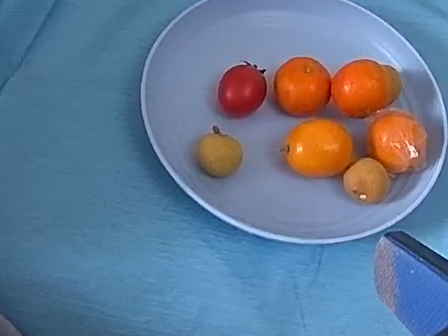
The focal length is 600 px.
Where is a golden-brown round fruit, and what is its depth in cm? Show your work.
Pixel: (319, 147)
Opposite edges: (284, 148), (352, 148)
Span in the image = 352 - 284 = 68 px
True span ≈ 4.0 cm
Depth = focal length * true span / span in the image = 600 * 4.0 / 68 = 35.3 cm
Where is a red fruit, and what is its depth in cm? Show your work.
Pixel: (242, 88)
Opposite edges: (241, 63), (241, 117)
Span in the image = 117 - 63 = 54 px
True span ≈ 3.4 cm
Depth = focal length * true span / span in the image = 600 * 3.4 / 54 = 37.8 cm
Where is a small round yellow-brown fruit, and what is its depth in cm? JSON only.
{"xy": [368, 183], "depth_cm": 33.5}
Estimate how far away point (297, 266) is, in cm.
32.6
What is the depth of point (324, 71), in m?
0.37
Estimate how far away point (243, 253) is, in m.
0.33
